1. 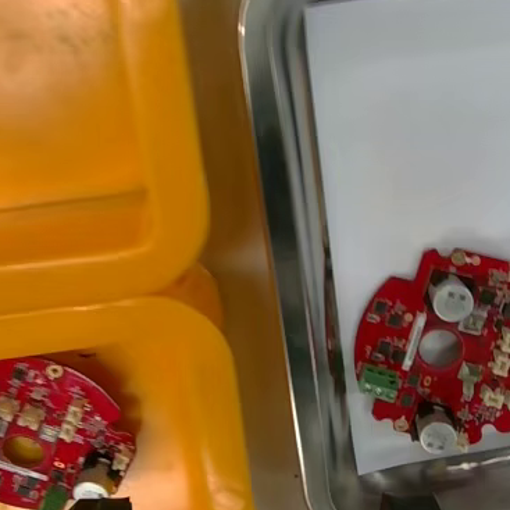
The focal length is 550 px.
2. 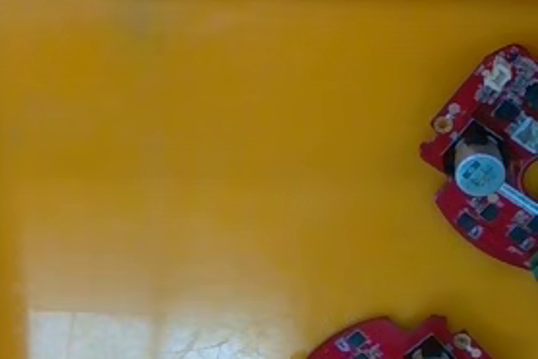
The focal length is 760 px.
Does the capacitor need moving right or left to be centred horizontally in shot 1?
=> left
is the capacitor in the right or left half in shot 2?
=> right
